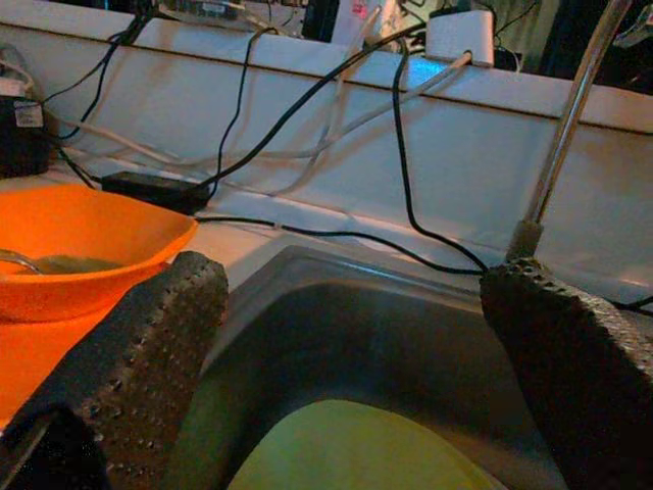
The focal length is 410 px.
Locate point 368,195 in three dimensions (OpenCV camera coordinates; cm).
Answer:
(5.6, -5.8, 53.4)

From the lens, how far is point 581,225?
0.47m

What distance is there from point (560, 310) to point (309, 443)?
35.1 centimetres

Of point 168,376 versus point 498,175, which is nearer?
point 168,376

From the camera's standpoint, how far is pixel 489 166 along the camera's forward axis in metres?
0.48

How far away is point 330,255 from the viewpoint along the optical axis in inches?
19.89

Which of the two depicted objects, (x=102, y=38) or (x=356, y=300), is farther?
(x=102, y=38)

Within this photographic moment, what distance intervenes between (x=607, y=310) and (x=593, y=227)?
47.5 cm

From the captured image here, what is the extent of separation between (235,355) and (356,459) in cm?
13.9

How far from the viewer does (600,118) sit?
0.42 m

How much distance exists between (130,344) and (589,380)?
7.4 cm

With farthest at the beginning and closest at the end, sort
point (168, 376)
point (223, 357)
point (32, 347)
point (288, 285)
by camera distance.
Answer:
point (288, 285) > point (223, 357) > point (32, 347) > point (168, 376)

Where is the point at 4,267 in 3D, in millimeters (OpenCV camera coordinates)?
(-243, 21, 307)

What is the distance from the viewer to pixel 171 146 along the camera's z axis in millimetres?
583

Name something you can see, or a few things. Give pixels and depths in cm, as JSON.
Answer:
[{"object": "white wall", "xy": [306, 133], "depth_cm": 52.1}]

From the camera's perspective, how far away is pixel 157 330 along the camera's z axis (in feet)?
0.22

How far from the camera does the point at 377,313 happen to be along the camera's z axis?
46.8 cm

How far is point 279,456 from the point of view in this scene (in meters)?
0.37
